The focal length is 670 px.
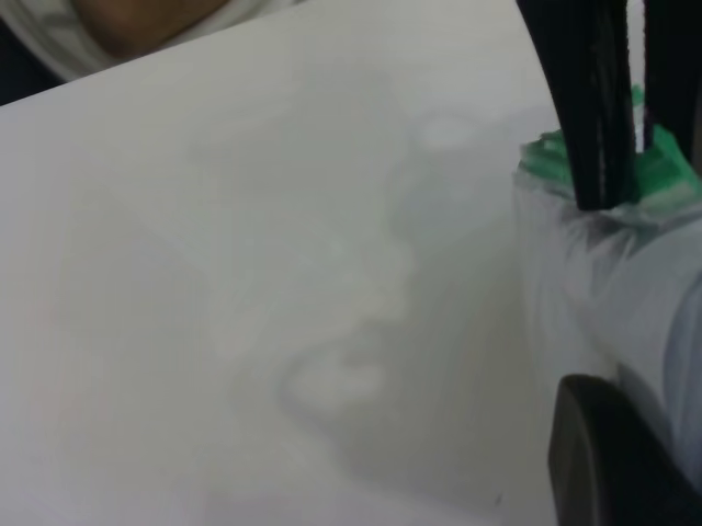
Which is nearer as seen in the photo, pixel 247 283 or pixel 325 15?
pixel 247 283

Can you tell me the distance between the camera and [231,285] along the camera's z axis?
0.37 m

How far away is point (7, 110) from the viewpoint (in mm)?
543

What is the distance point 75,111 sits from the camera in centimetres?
52.3

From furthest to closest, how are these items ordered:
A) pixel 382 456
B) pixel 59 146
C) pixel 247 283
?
pixel 59 146 → pixel 247 283 → pixel 382 456

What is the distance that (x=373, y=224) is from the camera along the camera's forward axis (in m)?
0.39

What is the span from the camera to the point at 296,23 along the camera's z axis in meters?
0.56

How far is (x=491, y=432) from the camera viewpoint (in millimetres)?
289

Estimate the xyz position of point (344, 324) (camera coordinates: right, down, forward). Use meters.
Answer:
(-0.007, 0.027, 0.340)

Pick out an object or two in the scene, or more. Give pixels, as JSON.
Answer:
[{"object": "strip", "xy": [547, 160]}]

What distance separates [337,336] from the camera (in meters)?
0.34

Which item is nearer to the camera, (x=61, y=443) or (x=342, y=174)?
(x=61, y=443)

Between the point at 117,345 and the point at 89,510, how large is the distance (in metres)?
0.09

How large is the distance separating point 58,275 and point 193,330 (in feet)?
0.34

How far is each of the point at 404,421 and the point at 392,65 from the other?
0.29m

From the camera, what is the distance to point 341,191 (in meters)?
0.41

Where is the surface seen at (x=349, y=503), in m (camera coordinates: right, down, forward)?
(-0.004, 0.096, 0.278)

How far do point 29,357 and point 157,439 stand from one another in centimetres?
9.9
